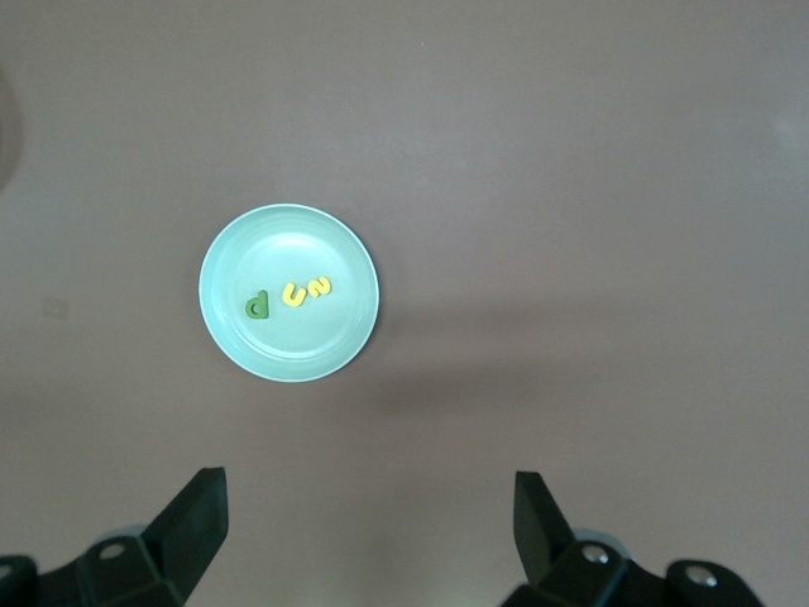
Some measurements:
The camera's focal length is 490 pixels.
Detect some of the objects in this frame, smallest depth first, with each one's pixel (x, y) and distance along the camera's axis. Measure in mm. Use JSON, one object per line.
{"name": "light blue plate", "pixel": [288, 292], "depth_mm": 556}
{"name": "yellow letter u", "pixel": [292, 297], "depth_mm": 558}
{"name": "green letter d", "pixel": [257, 307], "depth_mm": 562}

